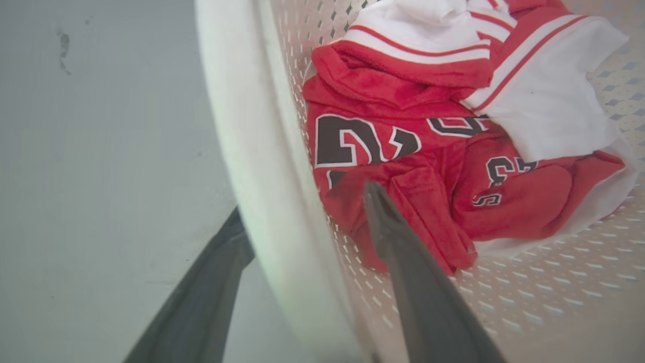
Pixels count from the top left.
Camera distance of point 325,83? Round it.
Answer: Close to 18 centimeters.
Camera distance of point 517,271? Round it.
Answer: Close to 18 centimeters.
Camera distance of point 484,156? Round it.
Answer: Close to 20 centimeters.
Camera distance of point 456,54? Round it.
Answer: Close to 18 centimeters.
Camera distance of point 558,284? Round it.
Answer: Close to 16 centimeters.
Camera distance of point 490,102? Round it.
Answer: Close to 19 centimeters.
